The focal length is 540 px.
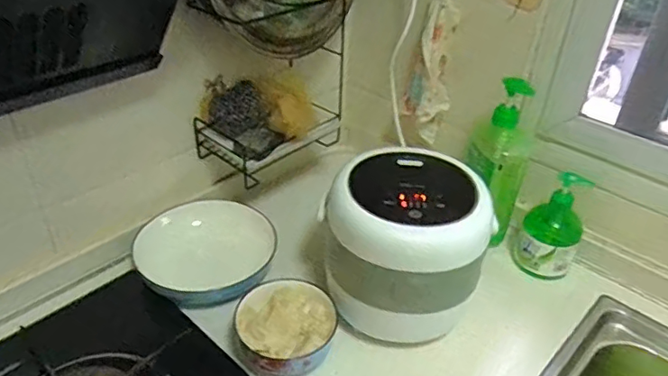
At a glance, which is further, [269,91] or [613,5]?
[269,91]

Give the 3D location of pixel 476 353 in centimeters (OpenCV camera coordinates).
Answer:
(18.3, 21.2, 69.5)

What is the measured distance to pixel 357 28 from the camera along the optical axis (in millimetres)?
1050

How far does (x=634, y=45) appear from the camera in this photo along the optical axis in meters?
0.72

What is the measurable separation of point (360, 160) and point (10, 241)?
461 mm

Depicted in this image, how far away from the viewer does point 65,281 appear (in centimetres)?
75.0

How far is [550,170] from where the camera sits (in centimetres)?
83.9

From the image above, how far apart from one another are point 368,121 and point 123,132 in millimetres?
497

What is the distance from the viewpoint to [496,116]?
0.80 m

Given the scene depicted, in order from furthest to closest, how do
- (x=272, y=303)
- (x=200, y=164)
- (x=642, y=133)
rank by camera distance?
(x=200, y=164)
(x=642, y=133)
(x=272, y=303)

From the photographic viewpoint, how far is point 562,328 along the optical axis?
0.74 meters

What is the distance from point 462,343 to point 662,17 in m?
0.48

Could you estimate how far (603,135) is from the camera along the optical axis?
2.562 feet

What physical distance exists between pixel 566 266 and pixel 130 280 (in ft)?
2.11

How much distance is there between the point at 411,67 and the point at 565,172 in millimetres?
296

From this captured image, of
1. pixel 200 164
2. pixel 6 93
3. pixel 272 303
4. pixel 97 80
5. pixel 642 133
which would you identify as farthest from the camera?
pixel 200 164

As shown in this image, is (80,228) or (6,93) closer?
(6,93)

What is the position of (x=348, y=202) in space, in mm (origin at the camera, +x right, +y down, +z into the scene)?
(17, 17, 625)

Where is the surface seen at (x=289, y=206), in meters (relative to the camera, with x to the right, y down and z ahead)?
(-0.082, 0.035, 0.990)

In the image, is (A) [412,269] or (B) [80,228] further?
(B) [80,228]

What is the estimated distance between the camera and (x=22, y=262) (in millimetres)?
703

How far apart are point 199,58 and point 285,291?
36.2 cm

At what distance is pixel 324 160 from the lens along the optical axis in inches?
41.33
